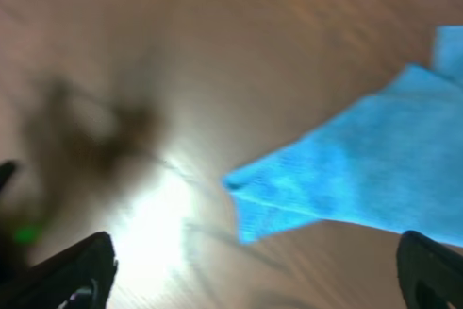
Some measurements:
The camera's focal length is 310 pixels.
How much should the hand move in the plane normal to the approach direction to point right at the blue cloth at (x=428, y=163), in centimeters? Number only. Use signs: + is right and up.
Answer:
(15.3, -5.3)
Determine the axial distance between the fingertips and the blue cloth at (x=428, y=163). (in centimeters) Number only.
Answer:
16.3
